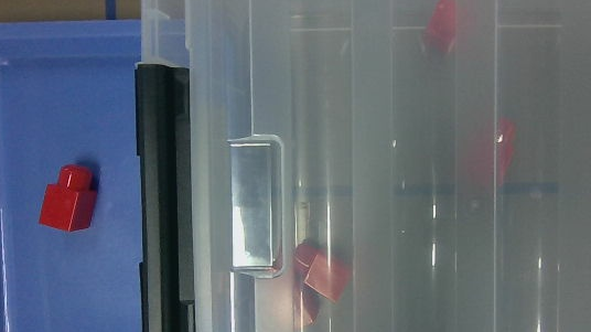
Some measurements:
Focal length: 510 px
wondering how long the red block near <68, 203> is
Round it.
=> 2 inches
